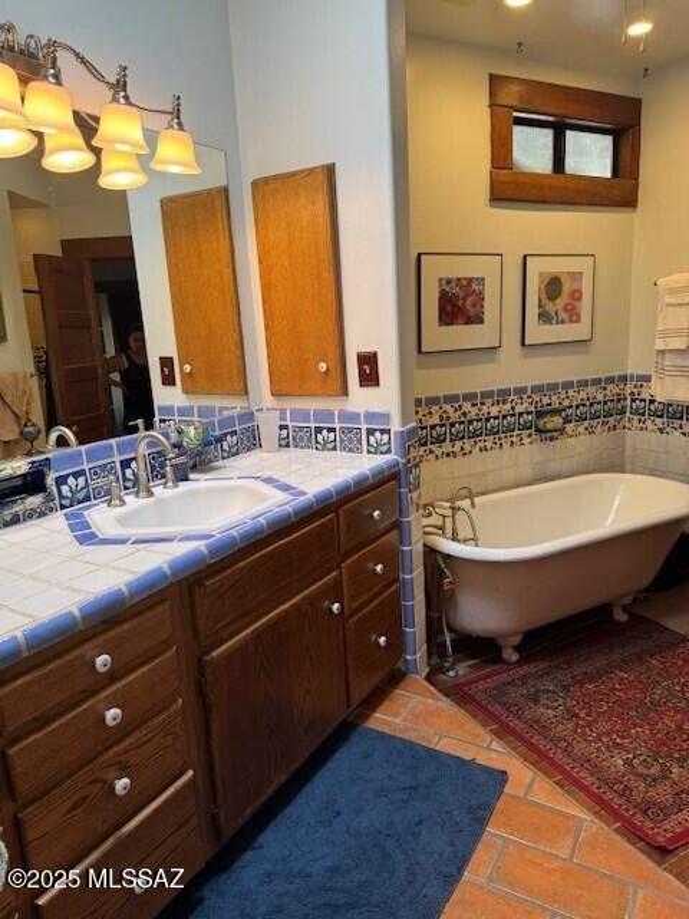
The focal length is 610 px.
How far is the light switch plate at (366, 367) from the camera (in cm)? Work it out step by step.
Opposite edges: (366, 351), (369, 388)
Real size ≈ 13.4 cm
Size in pixels = sqrt((369 - 366)^2 + (388 - 351)^2) = 37 px
Depth = focal length * real size / size in pixels = 610 * 13.4 / 37 = 220.9 cm
